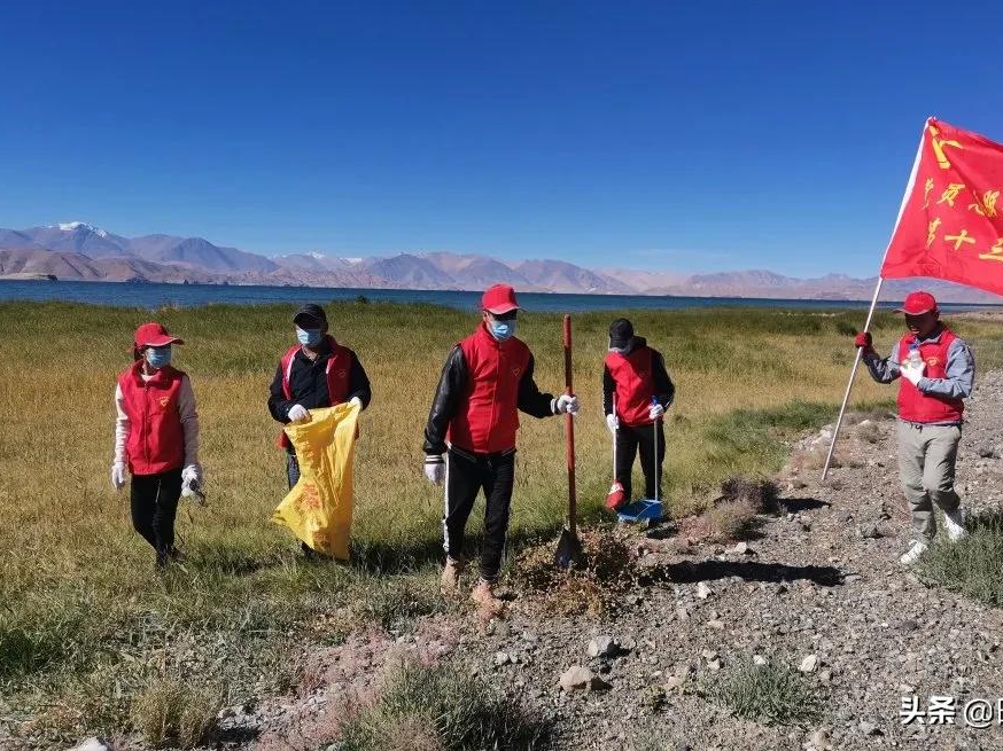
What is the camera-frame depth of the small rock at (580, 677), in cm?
395.9
